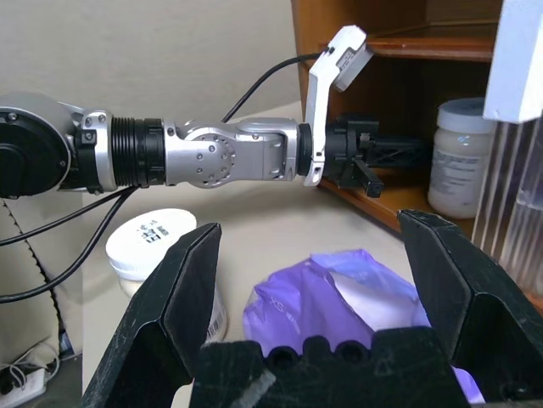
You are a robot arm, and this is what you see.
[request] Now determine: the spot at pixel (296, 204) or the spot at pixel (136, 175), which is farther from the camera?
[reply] The spot at pixel (296, 204).
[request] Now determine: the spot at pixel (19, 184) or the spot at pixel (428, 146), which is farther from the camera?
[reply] The spot at pixel (428, 146).
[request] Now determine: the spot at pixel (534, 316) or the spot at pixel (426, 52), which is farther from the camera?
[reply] The spot at pixel (426, 52).
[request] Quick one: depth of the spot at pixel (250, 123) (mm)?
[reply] 262 millimeters.
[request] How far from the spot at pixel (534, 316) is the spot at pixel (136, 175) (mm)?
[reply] 243 millimeters.
